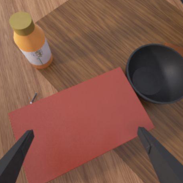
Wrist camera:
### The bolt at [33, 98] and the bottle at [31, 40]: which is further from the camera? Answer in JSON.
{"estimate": "bolt"}

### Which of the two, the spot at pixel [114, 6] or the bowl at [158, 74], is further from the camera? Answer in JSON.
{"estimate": "spot at pixel [114, 6]"}

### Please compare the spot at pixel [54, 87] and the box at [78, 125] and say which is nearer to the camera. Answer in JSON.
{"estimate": "box at [78, 125]"}

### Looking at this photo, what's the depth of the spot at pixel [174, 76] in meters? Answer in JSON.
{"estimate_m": 0.260}

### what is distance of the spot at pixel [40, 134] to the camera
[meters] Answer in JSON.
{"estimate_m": 0.188}

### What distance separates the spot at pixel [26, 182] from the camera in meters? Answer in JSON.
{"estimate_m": 0.208}

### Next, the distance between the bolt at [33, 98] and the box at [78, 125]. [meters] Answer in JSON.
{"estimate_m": 0.108}

